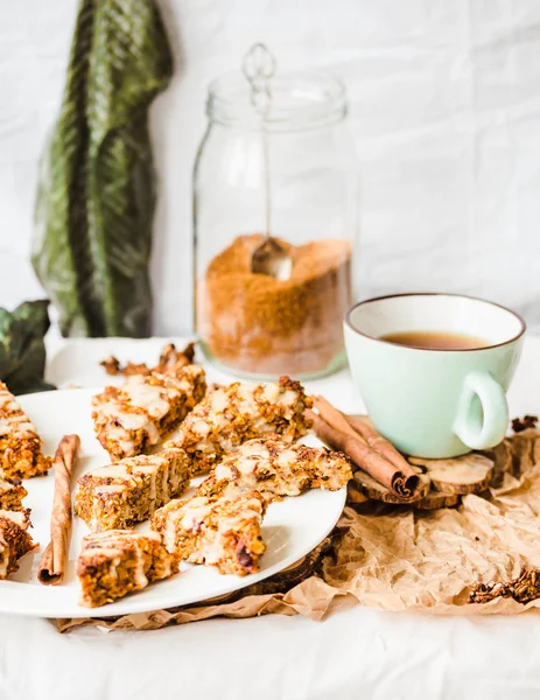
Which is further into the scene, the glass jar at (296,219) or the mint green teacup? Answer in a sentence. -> The glass jar is more distant.
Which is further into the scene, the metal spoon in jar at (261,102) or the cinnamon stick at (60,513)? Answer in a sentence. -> The metal spoon in jar is more distant.
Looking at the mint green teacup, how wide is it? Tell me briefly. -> 9.6 centimetres or so.
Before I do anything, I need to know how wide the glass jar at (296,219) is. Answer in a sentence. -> I'd estimate 10.0 centimetres.
